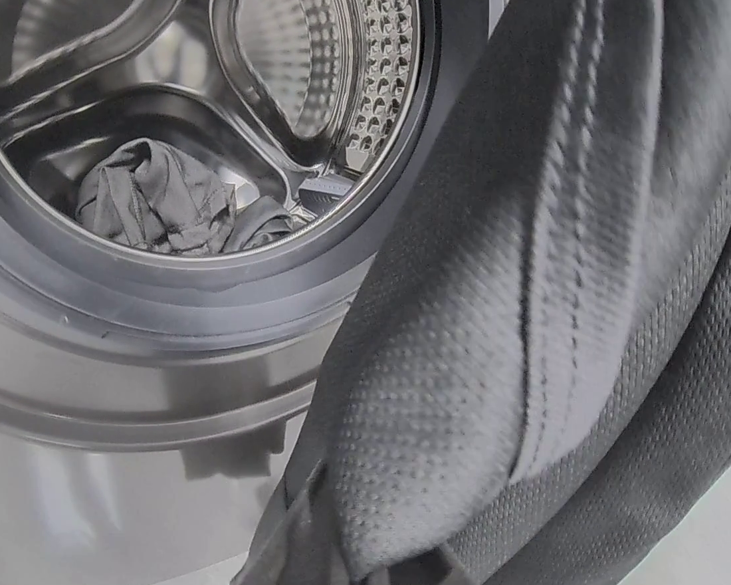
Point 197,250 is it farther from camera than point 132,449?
yes
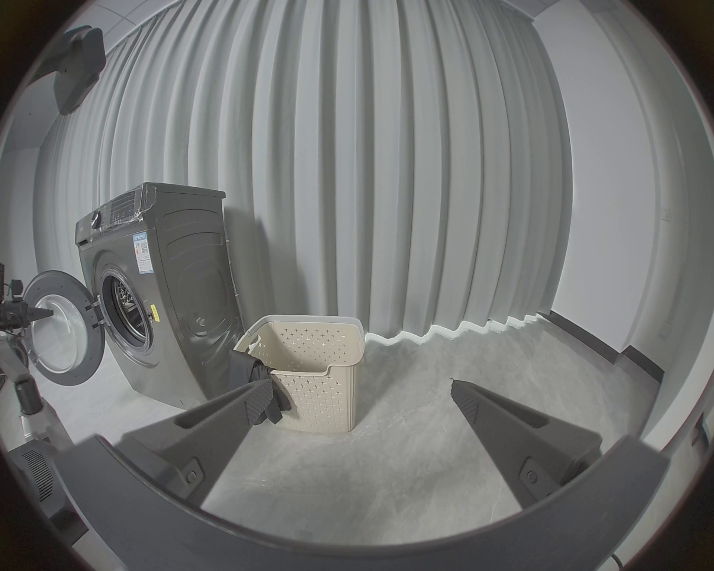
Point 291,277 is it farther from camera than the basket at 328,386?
yes
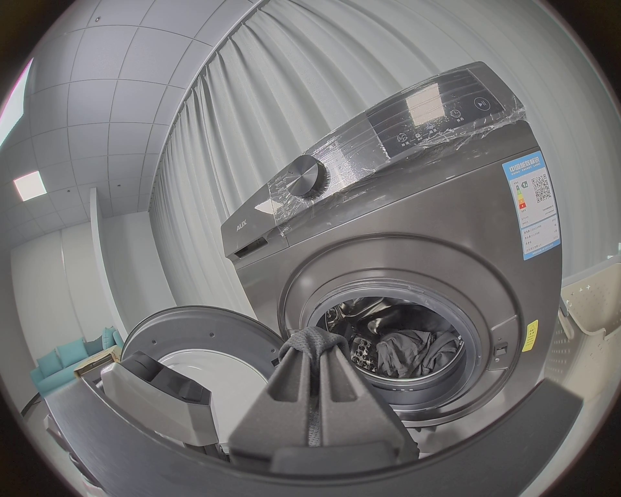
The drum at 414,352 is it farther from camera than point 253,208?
yes
